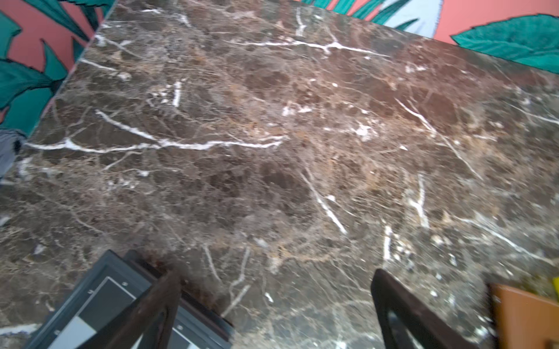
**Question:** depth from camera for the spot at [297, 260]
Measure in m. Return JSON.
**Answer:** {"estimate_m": 0.216}

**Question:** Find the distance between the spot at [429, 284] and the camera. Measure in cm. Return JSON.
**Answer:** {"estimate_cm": 22.8}

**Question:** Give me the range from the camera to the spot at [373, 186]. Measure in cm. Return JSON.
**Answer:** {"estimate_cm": 26.2}

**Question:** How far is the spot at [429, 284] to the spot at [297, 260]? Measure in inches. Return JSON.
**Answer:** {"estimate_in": 6.3}

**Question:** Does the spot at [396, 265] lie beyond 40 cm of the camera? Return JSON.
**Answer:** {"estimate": false}

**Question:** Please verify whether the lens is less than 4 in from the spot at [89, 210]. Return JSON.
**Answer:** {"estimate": false}

